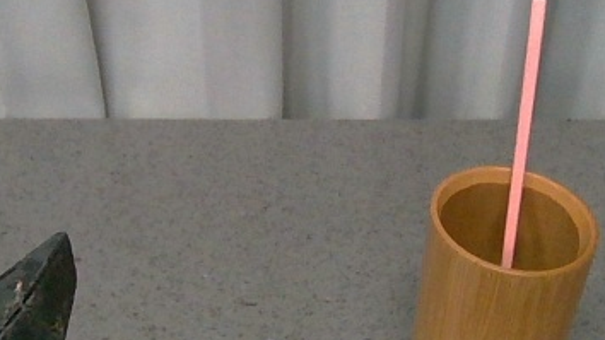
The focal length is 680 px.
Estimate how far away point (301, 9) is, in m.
0.637
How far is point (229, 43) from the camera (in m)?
0.613
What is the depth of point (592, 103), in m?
0.670
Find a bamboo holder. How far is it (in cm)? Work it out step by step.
Pixel: (493, 325)
Opposite edges: (420, 280), (570, 327)
Size in pixels = √((570 - 420)² + (327 - 280)²) = 157 px
Physical size ≈ 7.5 cm
Distance = focal length · physical size / size in pixels = 680 · 7.5 / 157 = 32.5 cm
